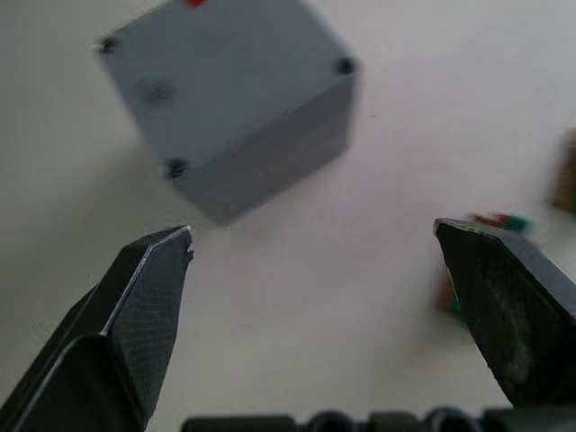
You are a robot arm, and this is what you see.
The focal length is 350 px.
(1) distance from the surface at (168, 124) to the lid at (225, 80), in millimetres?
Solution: 25
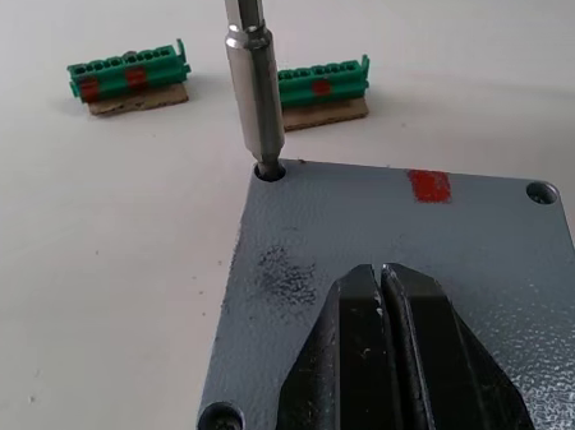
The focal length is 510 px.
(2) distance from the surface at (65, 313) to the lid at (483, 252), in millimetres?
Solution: 130
